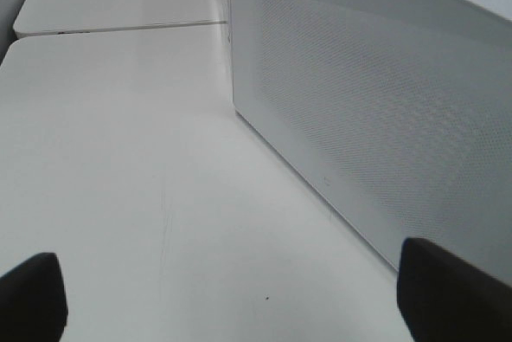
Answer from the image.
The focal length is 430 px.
[request] Give me the in-plane correction for aiming the gripper at the microwave at <376, 84>. I need it in inches. Format: JSON Use signs: + is left and down.
[reply] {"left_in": -4.1, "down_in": -0.9}
[request] What is the depth gap between the gripper fingertips and the microwave at <376, 84>, along the approach direction only? I need it in inches. Format: JSON
[reply] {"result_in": 8.0}
